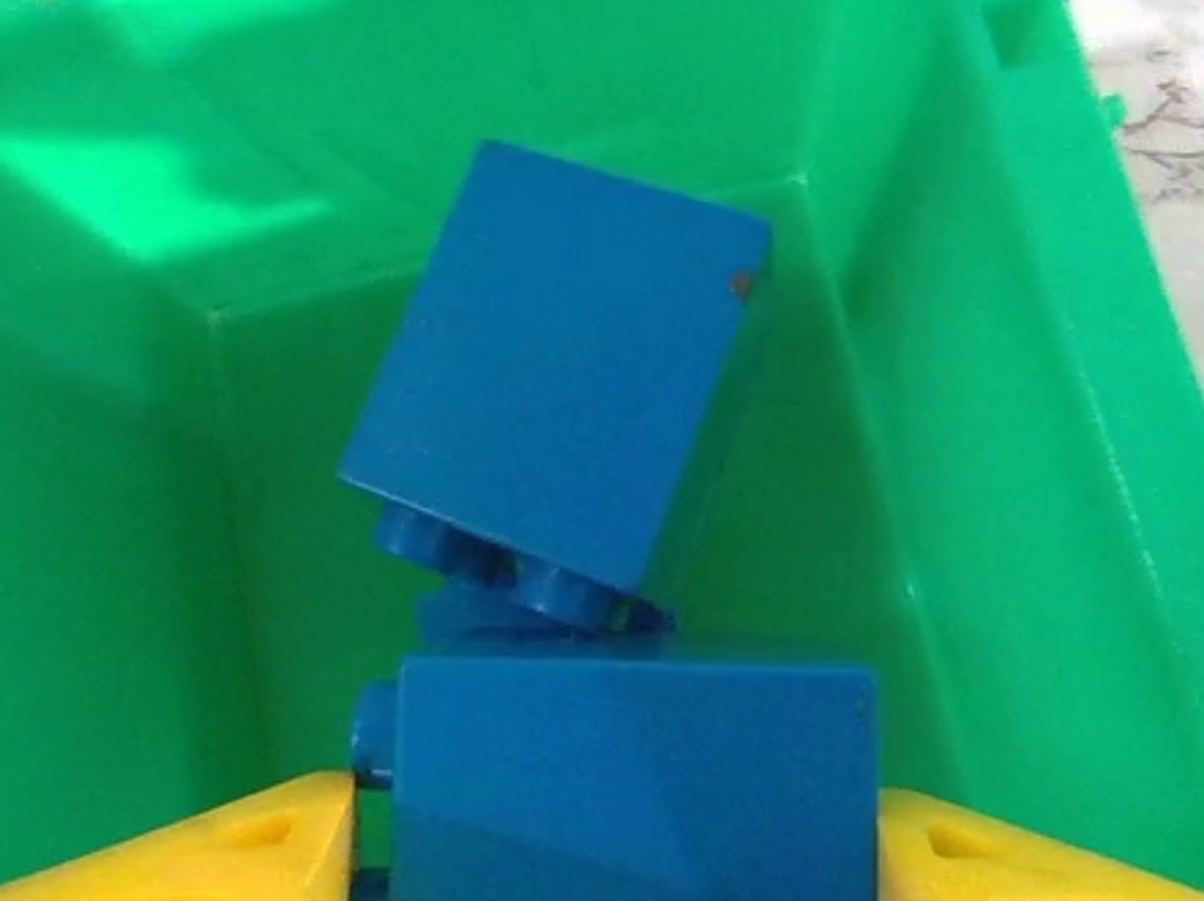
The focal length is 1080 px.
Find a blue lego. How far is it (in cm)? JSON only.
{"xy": [632, 861], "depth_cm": 7.8}
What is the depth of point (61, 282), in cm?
13.1
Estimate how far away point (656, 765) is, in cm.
7.9
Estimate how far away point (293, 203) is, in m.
0.14
